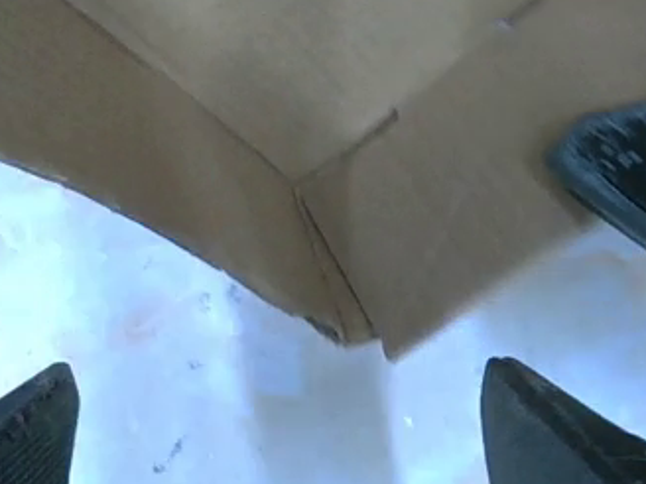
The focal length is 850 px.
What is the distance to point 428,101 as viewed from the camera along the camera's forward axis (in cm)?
19.5

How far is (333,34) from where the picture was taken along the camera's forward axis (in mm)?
183

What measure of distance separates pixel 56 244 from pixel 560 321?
0.122 m

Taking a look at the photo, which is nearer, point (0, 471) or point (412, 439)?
point (0, 471)

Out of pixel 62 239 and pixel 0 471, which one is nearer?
pixel 0 471

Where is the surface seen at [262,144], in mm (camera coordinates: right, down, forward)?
(-14, -22, 195)

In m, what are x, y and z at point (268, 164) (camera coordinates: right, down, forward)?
(-0.013, -0.018, 0.197)

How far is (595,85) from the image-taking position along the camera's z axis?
17.7 centimetres

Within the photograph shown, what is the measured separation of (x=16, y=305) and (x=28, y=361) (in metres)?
0.014

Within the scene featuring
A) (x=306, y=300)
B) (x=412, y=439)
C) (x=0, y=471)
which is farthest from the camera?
(x=412, y=439)

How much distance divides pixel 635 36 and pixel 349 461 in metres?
0.112

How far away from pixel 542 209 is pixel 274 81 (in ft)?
0.206

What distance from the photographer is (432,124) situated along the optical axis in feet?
0.633

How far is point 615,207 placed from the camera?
154 mm

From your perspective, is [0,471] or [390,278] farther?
[390,278]

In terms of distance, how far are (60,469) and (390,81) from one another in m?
0.110

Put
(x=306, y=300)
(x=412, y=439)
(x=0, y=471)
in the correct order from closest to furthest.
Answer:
(x=0, y=471)
(x=306, y=300)
(x=412, y=439)

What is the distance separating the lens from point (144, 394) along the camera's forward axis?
20.2 cm

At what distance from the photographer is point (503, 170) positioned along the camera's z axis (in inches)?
7.18

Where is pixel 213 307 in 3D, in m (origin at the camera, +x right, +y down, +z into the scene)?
(-0.027, 0.016, 0.203)

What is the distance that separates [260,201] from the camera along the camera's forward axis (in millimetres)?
182

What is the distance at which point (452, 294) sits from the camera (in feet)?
0.593
